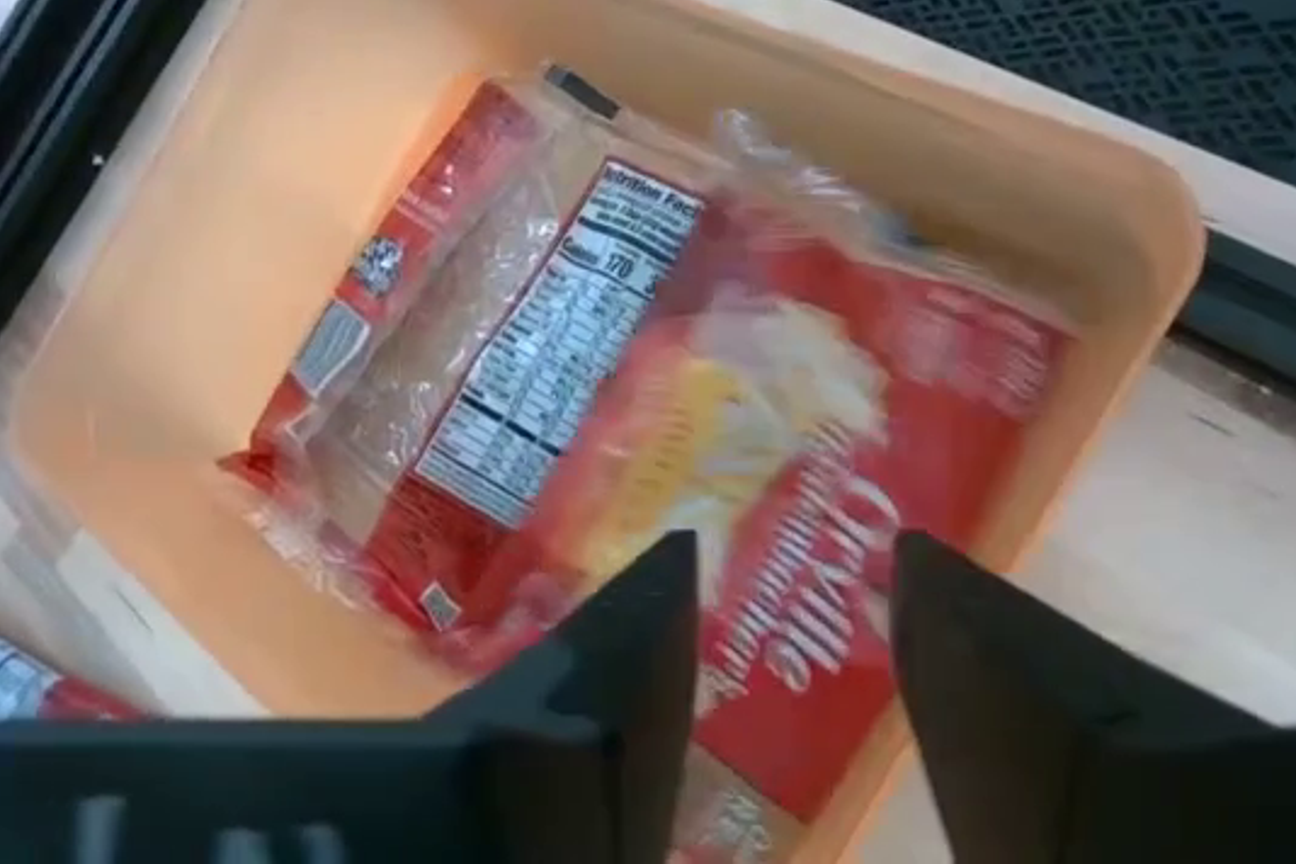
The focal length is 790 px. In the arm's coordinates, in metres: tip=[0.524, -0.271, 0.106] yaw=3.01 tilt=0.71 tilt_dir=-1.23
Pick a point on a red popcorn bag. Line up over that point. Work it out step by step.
Red popcorn bag: at (823, 561)
Where the gripper would land: (894, 594)
Gap right in the picture ≈ -0.017 m
Gap up in the picture ≈ 0.008 m
Picture right, in the arm's axes = (cos(yaw), sin(yaw)) = (cos(3.01), sin(3.01)) = (-0.991, 0.131)
Picture up, in the arm's axes = (-sin(yaw), cos(yaw)) = (-0.131, -0.991)
Move = gap right · picture right + gap up · picture up = -0.017 · (-0.991, 0.131) + 0.008 · (-0.131, -0.991) = (0.016, -0.010) m
Target = tip + move = (0.524, -0.271) + (0.016, -0.010) = (0.540, -0.281) m
Length of the move = √(0.016² + (-0.010)²) = 0.019 m
Already lined up (within 0.02 m)? 0.019 < 0.02, so yes
